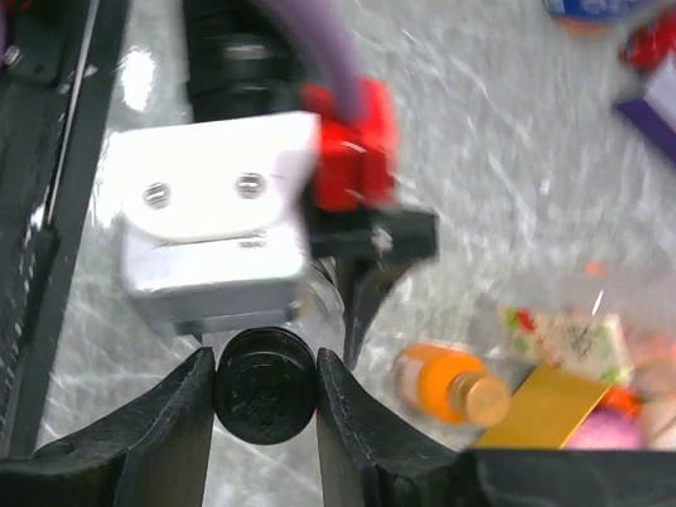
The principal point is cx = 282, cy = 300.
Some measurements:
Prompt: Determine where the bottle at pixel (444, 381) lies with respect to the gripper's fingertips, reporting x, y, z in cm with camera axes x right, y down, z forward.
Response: (13.7, 4.8, 25.3)

